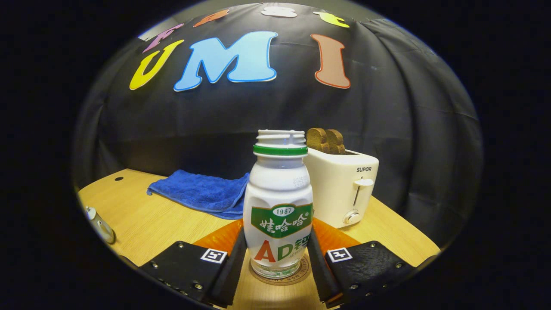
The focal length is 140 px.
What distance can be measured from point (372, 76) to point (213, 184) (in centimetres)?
74.7

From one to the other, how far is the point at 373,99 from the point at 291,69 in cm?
33.2

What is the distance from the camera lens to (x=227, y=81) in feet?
1.132

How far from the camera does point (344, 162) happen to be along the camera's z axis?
0.610ft

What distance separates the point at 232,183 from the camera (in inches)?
14.87

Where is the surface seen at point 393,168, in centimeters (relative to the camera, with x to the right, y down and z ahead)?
(48.6, 4.7, 42.1)

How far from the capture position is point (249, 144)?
408 mm

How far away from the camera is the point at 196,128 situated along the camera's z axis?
383 millimetres

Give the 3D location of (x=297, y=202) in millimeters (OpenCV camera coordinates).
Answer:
(13, 31, 81)

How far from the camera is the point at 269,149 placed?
8.3 centimetres

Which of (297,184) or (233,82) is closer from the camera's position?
(297,184)

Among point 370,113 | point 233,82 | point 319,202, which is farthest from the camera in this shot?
point 370,113

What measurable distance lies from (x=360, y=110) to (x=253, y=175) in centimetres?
49.3

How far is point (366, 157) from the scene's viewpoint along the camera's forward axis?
0.202 m

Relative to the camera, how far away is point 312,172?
0.796 ft

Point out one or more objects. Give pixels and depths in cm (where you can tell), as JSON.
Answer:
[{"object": "white water bottle", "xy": [280, 202]}, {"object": "white toaster", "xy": [344, 189], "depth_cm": 19.3}, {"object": "table", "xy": [142, 219]}, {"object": "round brown coaster", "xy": [286, 281]}, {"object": "folded blue towel", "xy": [198, 194], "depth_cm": 30.1}]

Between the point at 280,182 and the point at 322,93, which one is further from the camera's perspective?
the point at 322,93

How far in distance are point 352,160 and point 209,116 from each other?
0.403m
